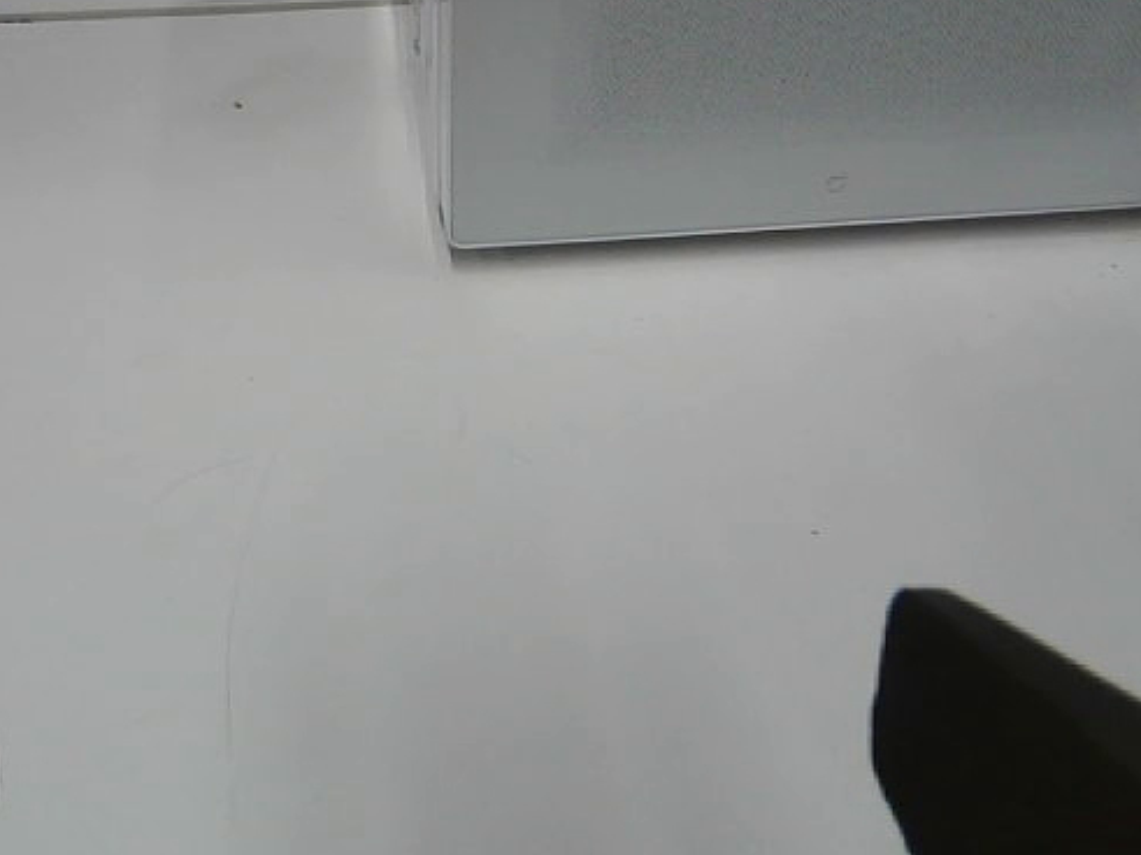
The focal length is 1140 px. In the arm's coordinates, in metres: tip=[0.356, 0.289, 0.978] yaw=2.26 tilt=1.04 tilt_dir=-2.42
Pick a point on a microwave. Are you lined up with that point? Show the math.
Microwave: pixel (628, 80)
Where the gripper would land if lowered vertically: below the image
Gap right in the image: about 0.076 m
Gap up in the image: about 0.366 m
Image right, in the arm's axes = (cos(yaw), sin(yaw)) = (cos(2.26), sin(2.26)) = (-0.636, 0.772)
Image up, in the arm's axes = (-sin(yaw), cos(yaw)) = (-0.772, -0.636)
Move = gap right * image right + gap up * image up = 0.076 * (-0.636, 0.772) + 0.366 * (-0.772, -0.636) = (-0.331, -0.174) m
New position = tip + move = (0.356, 0.289) + (-0.331, -0.174) = (0.025, 0.115) m
Length of the move = sqrt((-0.331)^2 + (-0.174)^2) = 0.374 m
Lined up (within 0.02 m)? 0.374 >= 0.02, so no
